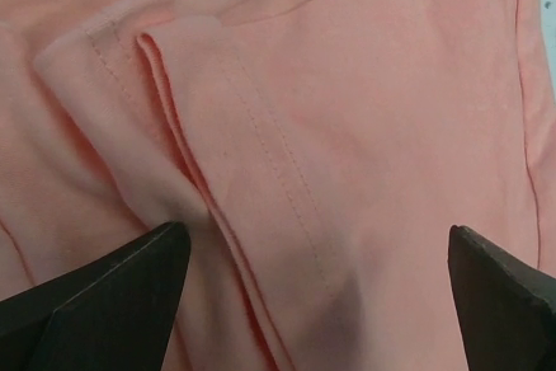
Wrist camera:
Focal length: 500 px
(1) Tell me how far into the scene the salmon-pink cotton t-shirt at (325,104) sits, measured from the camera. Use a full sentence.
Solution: From where the picture was taken, the salmon-pink cotton t-shirt is about 0.176 m away.
